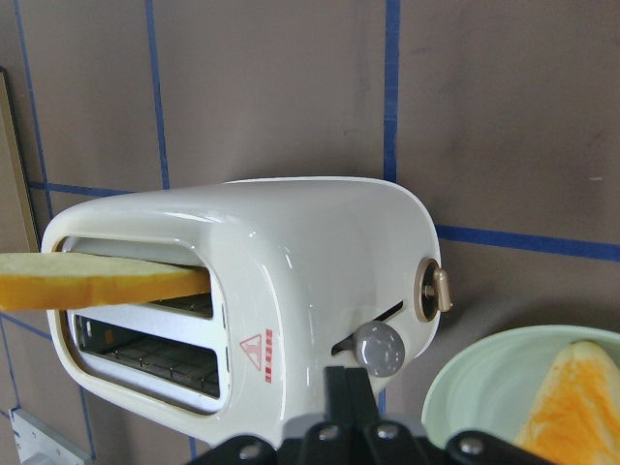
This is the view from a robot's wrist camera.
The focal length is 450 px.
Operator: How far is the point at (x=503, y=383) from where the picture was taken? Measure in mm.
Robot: 308
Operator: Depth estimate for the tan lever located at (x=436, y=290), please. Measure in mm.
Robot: 270
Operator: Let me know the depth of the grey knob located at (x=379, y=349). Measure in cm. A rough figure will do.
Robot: 19
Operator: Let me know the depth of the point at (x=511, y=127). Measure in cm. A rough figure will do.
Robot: 27
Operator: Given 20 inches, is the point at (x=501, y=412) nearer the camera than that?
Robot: Yes
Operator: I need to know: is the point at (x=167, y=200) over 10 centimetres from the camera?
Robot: Yes
